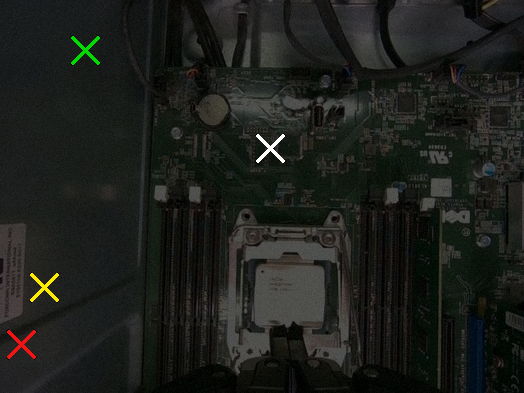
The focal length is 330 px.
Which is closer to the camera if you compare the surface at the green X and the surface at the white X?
surface at the green X
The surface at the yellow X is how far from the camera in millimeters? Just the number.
116
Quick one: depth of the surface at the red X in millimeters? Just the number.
106
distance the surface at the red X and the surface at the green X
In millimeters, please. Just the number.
117
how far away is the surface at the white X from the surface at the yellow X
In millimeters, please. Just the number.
140
